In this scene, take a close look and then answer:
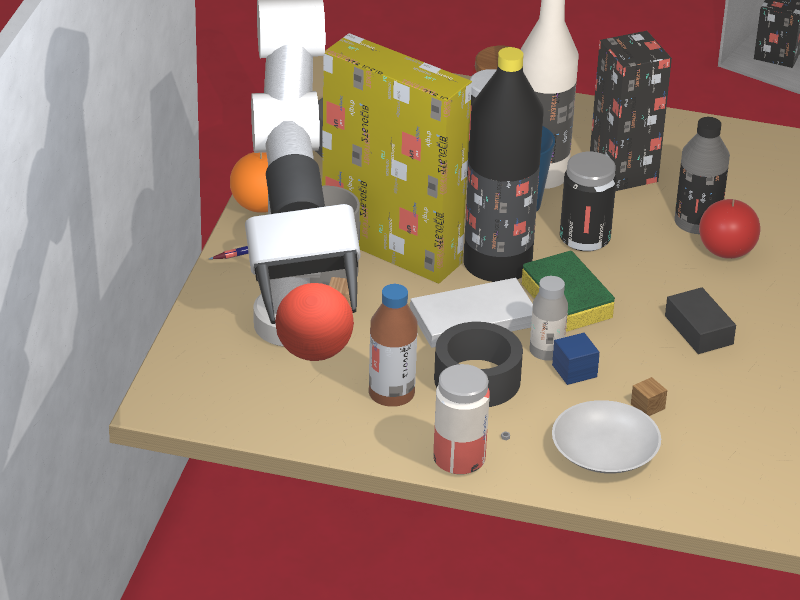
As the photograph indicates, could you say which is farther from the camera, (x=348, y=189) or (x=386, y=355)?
(x=348, y=189)

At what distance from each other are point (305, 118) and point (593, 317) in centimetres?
52.8

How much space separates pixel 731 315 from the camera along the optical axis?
123.61 inches

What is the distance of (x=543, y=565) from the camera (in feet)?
12.653

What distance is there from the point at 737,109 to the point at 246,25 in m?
0.995

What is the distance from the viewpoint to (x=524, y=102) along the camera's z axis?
303.8 centimetres

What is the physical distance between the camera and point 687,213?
10.697 feet

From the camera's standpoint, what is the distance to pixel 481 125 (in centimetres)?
305.2

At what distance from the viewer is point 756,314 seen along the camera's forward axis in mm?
3143

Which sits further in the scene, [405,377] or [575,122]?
[575,122]

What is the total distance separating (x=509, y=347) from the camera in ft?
9.872

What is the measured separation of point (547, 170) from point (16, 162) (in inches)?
27.59

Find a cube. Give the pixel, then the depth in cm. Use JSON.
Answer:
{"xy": [649, 396], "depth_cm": 296.6}

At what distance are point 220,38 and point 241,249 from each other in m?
1.884

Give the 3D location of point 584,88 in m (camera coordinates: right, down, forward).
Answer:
(0.359, -0.412, 4.917)

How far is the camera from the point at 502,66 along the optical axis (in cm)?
302.2

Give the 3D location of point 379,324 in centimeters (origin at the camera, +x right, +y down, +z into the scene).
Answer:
(-2.4, 2.8, 292.3)

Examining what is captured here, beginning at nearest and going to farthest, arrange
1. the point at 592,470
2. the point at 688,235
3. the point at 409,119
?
the point at 592,470
the point at 409,119
the point at 688,235
